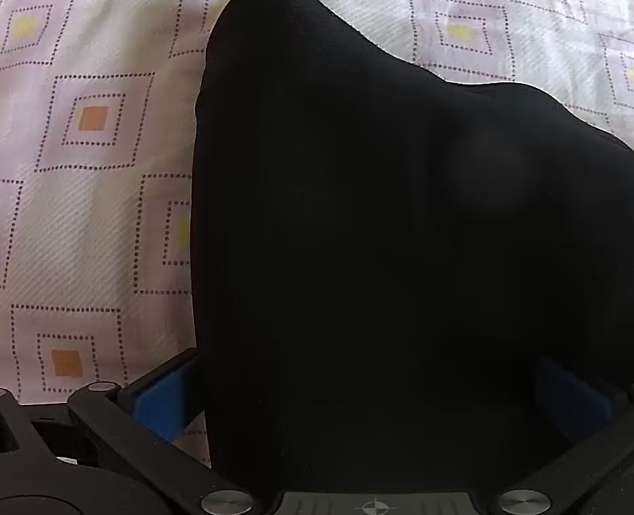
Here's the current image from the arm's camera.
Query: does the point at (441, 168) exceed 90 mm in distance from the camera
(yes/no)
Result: Yes.
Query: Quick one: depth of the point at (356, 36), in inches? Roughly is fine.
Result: Approximately 5 in.
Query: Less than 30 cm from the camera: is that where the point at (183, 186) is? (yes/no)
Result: Yes.
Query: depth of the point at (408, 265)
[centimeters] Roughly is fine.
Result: Approximately 13 cm.
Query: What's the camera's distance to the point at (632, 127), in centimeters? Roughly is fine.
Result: Approximately 17 cm.
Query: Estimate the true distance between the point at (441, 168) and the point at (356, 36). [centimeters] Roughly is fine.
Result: Approximately 5 cm.
